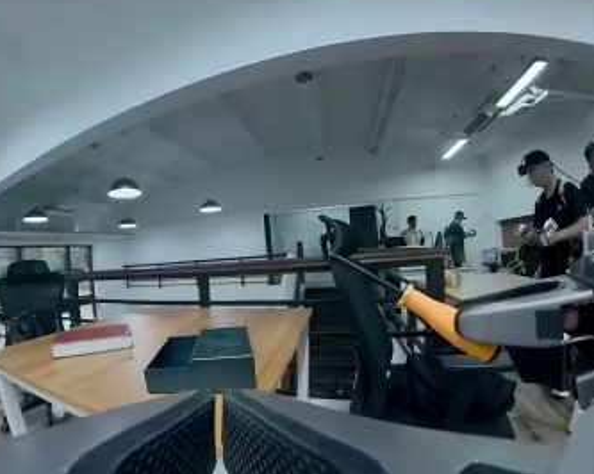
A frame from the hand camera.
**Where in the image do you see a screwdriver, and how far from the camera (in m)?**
Screwdriver not visible

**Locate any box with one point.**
204,359

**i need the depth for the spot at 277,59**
1.46 metres

